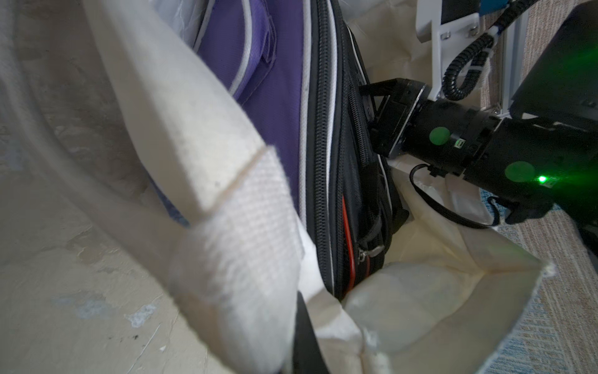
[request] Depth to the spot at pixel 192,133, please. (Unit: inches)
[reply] 2.0 inches
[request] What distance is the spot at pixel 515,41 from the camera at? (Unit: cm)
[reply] 44.0 centimeters
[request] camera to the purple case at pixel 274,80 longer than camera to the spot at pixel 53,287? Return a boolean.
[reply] false
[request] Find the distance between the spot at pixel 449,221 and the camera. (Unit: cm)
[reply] 21.3 centimeters
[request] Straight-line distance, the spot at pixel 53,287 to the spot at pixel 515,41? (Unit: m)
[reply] 0.786 meters
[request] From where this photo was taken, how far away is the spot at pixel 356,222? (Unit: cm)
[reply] 16.8 centimeters
